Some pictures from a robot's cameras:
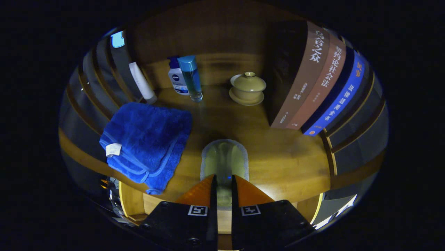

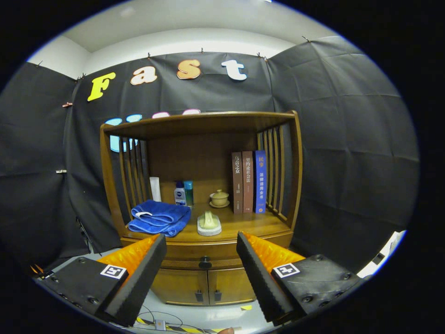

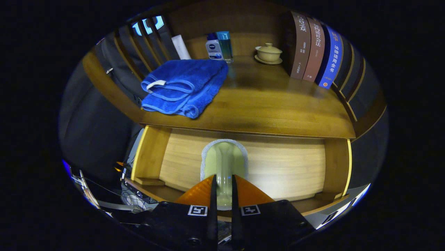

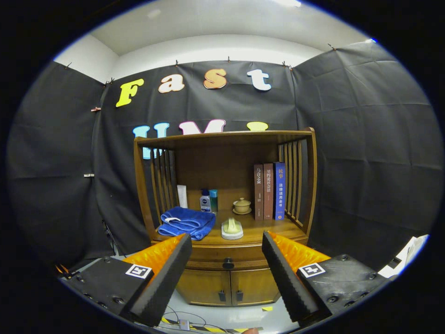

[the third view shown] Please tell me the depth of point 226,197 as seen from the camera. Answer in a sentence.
I'd say 11.3cm.
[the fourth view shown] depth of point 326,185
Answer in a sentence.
That's 88.0cm.
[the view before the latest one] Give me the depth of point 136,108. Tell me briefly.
Roughly 21.2cm from the viewpoint.
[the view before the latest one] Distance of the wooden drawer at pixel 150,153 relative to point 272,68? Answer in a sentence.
It comes to 42.1cm.
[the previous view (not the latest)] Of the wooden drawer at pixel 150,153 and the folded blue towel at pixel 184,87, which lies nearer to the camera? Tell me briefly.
the folded blue towel
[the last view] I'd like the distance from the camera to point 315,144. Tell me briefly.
About 38.9cm.
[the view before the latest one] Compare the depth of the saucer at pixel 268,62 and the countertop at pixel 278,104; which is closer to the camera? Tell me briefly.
The countertop, it seems.
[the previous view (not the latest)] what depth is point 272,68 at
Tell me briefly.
26.1cm, roughly.
